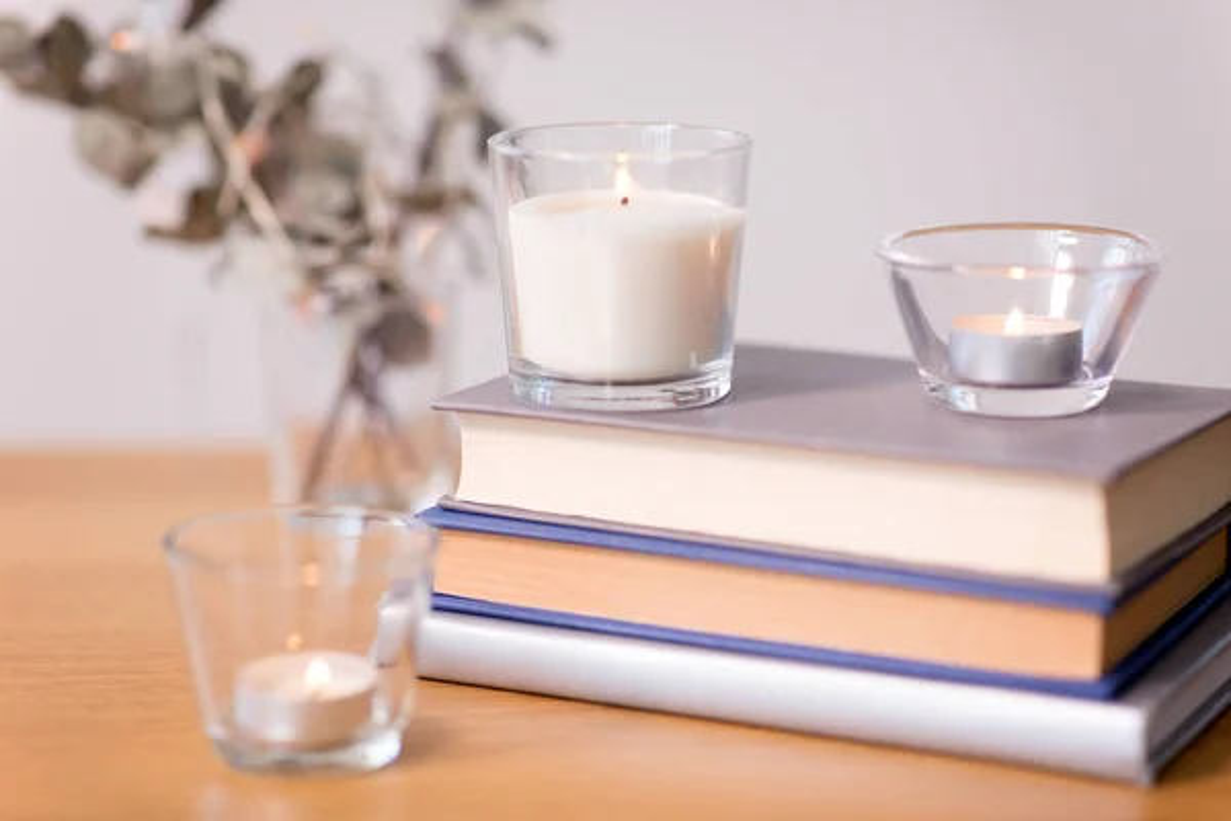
In actual size, the bigger of the lit tealight in votive near x=304, y=698 and the clear glass rim near x=1016, y=226 is the clear glass rim.
The real-world width of the glass vase near x=360, y=403 is close to 7.6 cm.
In camera coordinates, the large white candle near x=624, y=282 has a depth of 85.7 cm.
In reality, the glass votive holder near x=620, y=261 is 6.8 cm wide.
The breadth of the large white candle near x=624, y=282 is about 6.3 cm.
Looking at the glass vase near x=360, y=403 and the lit tealight in votive near x=304, y=698, the camera sits closer to the lit tealight in votive.
From the lens, the glass votive holder near x=620, y=261 is about 85.6 cm away.
